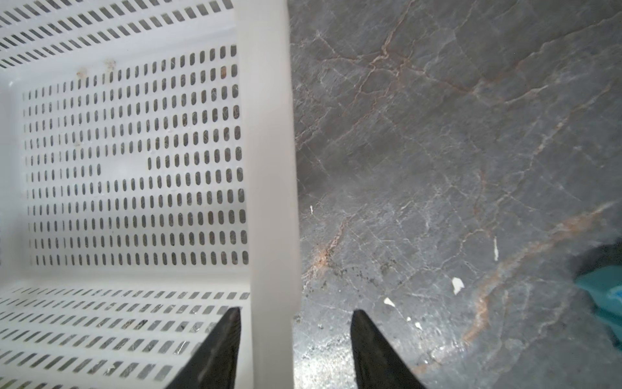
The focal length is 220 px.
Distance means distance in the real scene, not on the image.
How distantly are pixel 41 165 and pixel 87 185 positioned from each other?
0.208ft

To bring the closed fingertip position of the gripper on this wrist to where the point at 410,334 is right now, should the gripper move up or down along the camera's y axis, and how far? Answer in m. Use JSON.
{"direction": "down", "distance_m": 0.044}

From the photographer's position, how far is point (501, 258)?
147mm

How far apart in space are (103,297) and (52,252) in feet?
0.296

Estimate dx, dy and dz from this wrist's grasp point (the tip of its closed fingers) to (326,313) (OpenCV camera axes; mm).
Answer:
(20, 35, 74)

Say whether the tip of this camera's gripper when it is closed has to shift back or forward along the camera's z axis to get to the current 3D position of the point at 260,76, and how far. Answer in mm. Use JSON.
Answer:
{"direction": "back", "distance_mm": 29}

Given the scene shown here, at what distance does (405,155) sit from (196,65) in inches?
7.20

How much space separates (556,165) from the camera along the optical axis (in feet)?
0.467

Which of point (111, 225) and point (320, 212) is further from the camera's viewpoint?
point (111, 225)

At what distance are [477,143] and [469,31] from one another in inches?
2.88

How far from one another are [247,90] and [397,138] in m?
0.129

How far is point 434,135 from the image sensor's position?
0.511ft

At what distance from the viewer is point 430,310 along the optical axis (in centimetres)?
15.5

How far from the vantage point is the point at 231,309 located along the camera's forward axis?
0.083 metres

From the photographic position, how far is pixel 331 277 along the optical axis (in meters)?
0.168

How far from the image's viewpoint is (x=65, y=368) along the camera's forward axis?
12.5 centimetres

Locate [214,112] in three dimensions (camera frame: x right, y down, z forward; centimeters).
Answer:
(-7.2, -6.5, 18.4)

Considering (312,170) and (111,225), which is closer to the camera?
(312,170)

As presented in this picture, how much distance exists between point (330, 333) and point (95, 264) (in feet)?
0.730

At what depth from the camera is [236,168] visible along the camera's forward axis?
17.9cm

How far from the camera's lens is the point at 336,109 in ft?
0.552

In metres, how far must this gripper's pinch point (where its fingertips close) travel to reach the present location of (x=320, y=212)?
0.084

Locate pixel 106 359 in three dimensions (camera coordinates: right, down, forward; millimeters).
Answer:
(-114, 90, 128)

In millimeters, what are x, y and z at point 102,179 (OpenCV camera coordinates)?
(-185, -14, 204)
